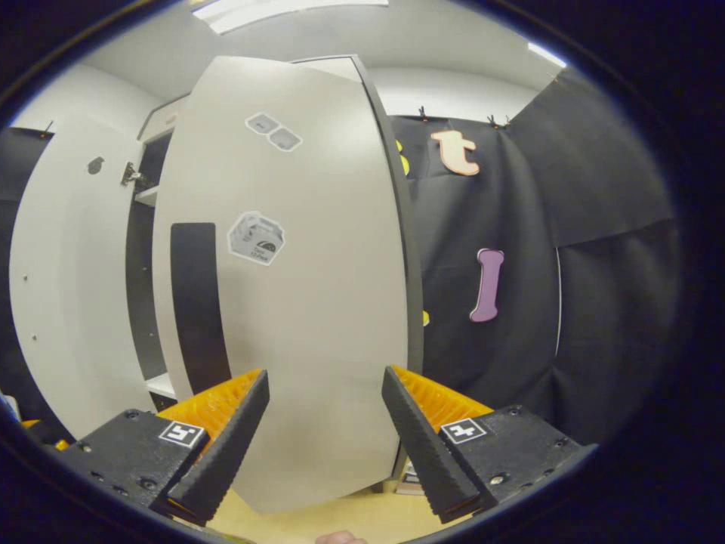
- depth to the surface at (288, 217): 0.24 m
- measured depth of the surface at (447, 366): 0.76 m
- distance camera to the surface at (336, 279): 0.25 m
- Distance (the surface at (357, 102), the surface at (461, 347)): 0.83 m
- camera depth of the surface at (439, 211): 0.77 m
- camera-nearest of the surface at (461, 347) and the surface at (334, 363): The surface at (334, 363)
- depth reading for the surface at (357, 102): 0.27 m
